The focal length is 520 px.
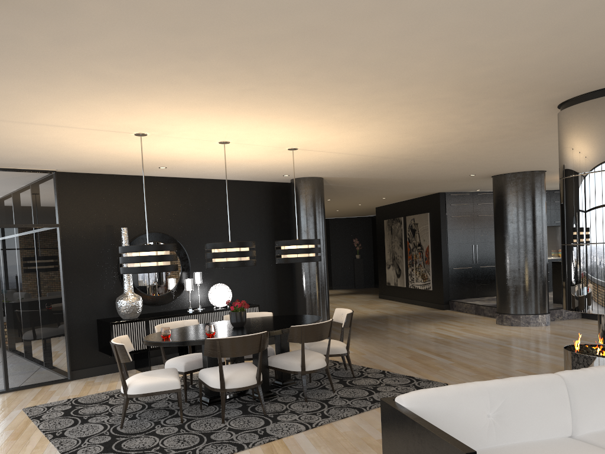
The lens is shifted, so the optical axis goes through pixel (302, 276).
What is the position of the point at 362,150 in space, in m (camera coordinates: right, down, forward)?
(0.73, -1.55, 6.38)

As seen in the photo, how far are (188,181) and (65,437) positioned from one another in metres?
4.35

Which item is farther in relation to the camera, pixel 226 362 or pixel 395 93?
pixel 226 362

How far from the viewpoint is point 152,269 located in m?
4.78

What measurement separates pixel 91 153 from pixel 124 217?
1.61m

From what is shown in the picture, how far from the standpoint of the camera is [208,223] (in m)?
8.07

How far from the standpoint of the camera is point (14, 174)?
21.2 ft

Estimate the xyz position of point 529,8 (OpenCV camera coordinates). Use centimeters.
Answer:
(117, -138, 269)

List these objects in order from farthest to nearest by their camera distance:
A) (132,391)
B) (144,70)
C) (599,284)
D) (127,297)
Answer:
(127,297), (132,391), (599,284), (144,70)

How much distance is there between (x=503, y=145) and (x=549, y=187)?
21.4ft

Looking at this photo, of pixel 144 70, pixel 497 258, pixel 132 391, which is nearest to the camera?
pixel 144 70

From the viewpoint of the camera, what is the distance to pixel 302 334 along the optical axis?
5.24m

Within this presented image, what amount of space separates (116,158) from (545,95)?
4.56 m

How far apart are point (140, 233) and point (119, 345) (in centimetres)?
310

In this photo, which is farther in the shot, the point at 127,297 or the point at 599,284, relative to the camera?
the point at 127,297

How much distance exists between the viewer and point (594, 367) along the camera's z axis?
2.98 meters

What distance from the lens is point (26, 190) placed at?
6.53 meters

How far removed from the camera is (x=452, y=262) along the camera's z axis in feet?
39.9

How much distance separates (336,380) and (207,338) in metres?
1.85

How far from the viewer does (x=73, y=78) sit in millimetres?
3370

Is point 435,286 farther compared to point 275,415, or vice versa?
point 435,286

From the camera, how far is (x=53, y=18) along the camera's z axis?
2528 mm

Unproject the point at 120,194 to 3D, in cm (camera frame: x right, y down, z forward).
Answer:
(-253, -115, 725)
